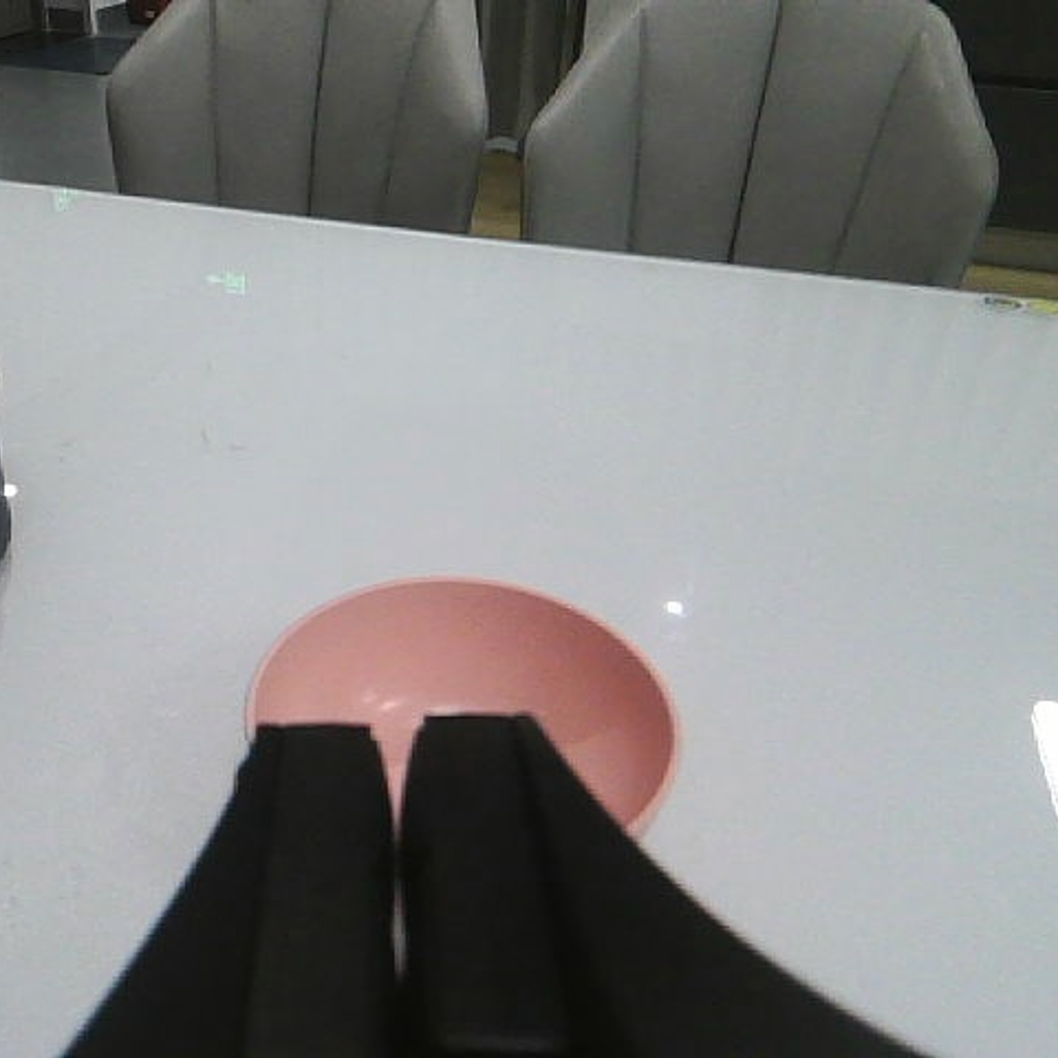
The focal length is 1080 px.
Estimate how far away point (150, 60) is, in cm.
129.6
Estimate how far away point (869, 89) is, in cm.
112.5
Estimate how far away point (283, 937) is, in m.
0.078
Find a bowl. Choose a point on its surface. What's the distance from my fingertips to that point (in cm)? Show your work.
Where the fingertips would meet: at (398, 801), depth ≈ 11.7 cm
Bowl: at (400, 651), depth ≈ 39.7 cm
Forward = object depth − fingertip depth = 39.7 − 11.7 = 28.0 cm
Right of the fingertips ≈ 0.8 cm
Down from the fingertips ≈ 2.2 cm
Distance = √(forward² + right² + down²) = √(28.0² + 0.8² + 2.2²) = 28.1 cm
